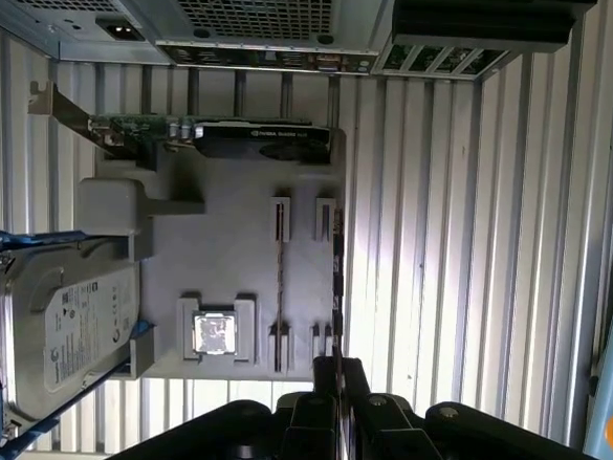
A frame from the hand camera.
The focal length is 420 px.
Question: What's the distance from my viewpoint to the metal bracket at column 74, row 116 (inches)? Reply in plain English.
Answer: The depth at the metal bracket at column 74, row 116 is 9.8 inches.

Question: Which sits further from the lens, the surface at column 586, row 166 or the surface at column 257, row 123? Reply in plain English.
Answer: Out of the surface at column 257, row 123 and the surface at column 586, row 166, the one further from the camera is the surface at column 586, row 166.

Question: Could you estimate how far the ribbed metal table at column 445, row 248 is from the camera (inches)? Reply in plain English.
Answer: From the lens, the ribbed metal table at column 445, row 248 is about 13.9 inches away.

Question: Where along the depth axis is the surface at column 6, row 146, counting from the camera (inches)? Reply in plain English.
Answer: The surface at column 6, row 146 lies at roughly 13.8 inches from the camera.

